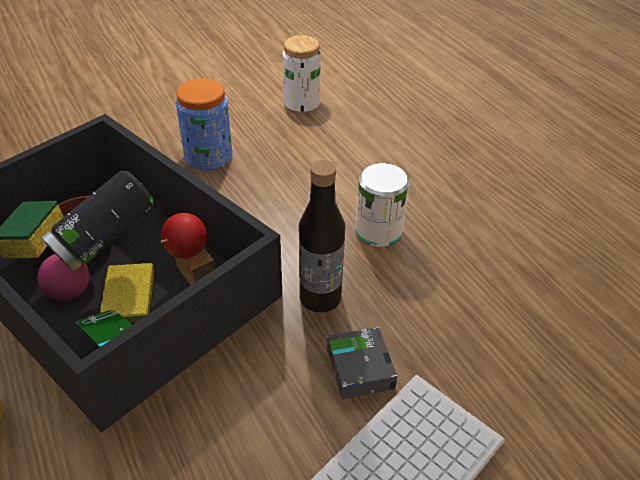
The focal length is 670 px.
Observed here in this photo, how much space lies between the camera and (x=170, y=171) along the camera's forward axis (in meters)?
0.968

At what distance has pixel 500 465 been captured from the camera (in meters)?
0.768

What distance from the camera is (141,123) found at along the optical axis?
125.1 cm

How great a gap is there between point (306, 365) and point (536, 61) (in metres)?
0.932

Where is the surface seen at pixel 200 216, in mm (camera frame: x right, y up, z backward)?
(-175, 34, -974)

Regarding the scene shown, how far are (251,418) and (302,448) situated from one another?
0.242 feet

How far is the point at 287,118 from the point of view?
4.167 feet

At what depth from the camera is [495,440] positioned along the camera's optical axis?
2.545 feet

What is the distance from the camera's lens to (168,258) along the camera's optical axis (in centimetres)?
99.5

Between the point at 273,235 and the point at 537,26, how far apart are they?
1.024m

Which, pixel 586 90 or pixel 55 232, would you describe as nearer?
pixel 55 232

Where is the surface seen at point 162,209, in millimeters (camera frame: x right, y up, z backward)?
(-250, 49, -1060)

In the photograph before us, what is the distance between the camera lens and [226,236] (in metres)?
0.948

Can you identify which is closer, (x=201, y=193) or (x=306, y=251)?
(x=306, y=251)

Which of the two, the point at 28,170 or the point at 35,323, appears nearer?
the point at 35,323

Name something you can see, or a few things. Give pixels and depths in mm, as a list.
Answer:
- ball [62, 279]: 889 mm
- card [103, 326]: 851 mm

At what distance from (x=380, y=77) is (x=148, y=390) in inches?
33.03

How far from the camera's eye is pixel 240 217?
2.917 ft
